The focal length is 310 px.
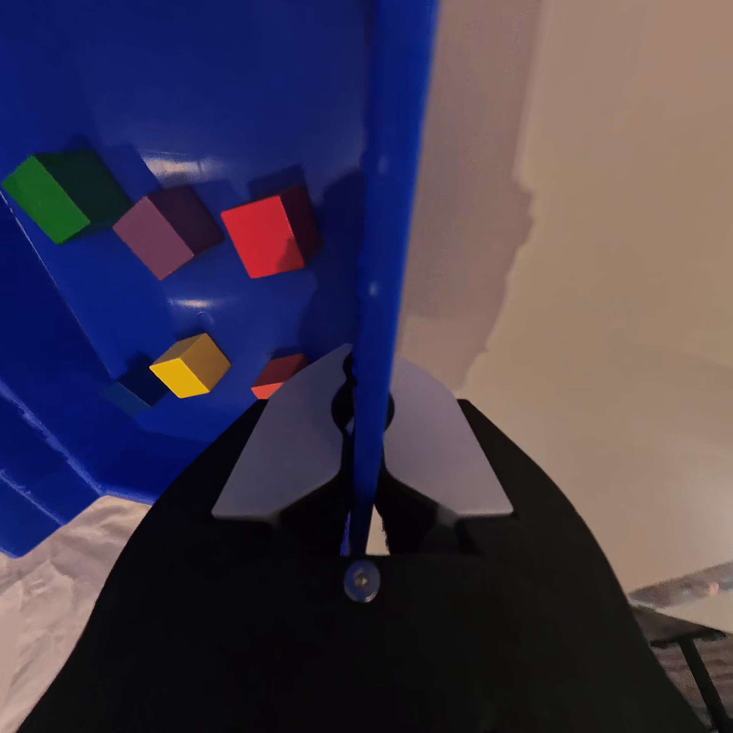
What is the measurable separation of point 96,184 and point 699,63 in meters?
0.21

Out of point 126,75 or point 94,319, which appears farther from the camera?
point 94,319

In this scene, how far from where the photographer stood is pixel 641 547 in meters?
0.26

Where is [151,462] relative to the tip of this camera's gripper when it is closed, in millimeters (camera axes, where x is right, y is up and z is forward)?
(-161, -79, 87)

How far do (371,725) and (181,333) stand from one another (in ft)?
0.63

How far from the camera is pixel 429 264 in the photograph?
0.451 ft

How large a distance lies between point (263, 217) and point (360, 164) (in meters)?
0.04

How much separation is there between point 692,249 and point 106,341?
0.30 m

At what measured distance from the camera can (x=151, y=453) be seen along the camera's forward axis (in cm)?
23.7

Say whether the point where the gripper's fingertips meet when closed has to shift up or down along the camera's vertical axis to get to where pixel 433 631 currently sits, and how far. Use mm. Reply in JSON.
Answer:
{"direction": "down", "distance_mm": 45}

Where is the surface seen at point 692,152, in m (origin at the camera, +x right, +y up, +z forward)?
(0.106, 0.070, 0.100)

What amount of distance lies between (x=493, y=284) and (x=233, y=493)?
5.11 inches

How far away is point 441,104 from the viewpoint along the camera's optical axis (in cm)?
10.2

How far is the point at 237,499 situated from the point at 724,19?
0.17 meters

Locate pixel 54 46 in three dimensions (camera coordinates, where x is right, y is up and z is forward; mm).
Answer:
(-113, 116, 111)

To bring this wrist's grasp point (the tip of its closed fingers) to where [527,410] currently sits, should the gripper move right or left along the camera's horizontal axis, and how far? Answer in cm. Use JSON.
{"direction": "right", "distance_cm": 9.8}

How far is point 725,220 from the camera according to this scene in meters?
0.11

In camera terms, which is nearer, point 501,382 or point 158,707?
point 158,707

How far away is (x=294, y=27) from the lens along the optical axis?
96 mm

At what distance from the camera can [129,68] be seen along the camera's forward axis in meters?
0.11

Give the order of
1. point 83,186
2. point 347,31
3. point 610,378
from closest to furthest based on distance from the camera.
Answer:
1. point 347,31
2. point 83,186
3. point 610,378

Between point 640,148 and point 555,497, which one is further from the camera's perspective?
point 640,148

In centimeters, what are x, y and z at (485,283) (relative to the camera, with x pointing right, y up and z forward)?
(5.4, 3.8, 13.9)

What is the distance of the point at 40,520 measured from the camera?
193 mm

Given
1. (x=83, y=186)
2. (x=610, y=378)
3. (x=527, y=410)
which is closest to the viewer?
(x=83, y=186)

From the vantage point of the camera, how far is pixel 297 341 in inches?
6.67

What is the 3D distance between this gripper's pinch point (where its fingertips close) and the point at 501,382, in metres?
0.09
